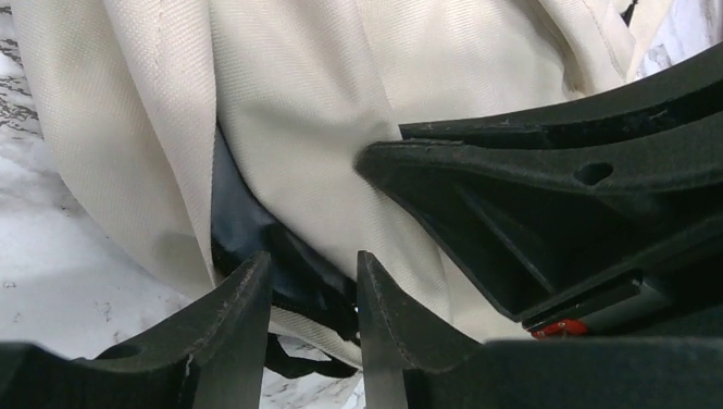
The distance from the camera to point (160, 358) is 67 millimetres.
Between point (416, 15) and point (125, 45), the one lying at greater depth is point (416, 15).
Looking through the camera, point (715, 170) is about 106 millimetres away.
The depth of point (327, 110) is 161 millimetres.
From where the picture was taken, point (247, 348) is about 100 millimetres away.
